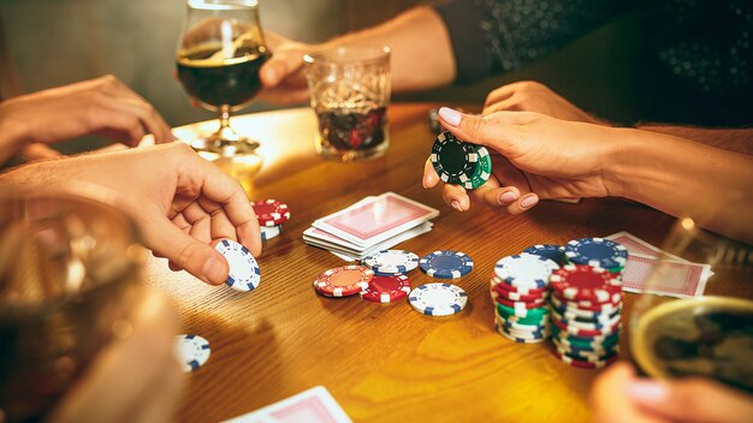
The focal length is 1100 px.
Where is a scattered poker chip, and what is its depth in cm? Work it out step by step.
Location: (586, 284)
Endpoints: (550, 278), (621, 290)
Size in the image = √((621 - 550)² + (290 - 278)²) = 72 px
Real size ≈ 4.2 cm
Depth = focal length × real size / size in the image = 1100 × 4.2 / 72 = 64.2 cm
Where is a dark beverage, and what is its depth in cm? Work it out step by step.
Location: (221, 75)
Endpoints: (178, 73), (258, 75)
Size in the image = √((258 - 178)² + (75 - 73)²) = 80 px
Real size ≈ 7.0 cm
Depth = focal length × real size / size in the image = 1100 × 7.0 / 80 = 96.2 cm
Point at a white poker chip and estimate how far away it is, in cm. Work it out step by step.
Location: (438, 299)
Endpoints: (408, 299), (467, 299)
Size in the image = 467 - 408 = 59 px
Real size ≈ 3.7 cm
Depth = focal length × real size / size in the image = 1100 × 3.7 / 59 = 69.0 cm
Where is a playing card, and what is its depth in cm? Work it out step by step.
Location: (375, 219)
Endpoints: (312, 225), (438, 210)
Size in the image = √((438 - 312)² + (225 - 210)²) = 127 px
Real size ≈ 9.3 cm
Depth = focal length × real size / size in the image = 1100 × 9.3 / 127 = 80.6 cm
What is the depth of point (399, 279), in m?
0.73
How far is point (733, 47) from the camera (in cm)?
105.5
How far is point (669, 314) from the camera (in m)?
0.59
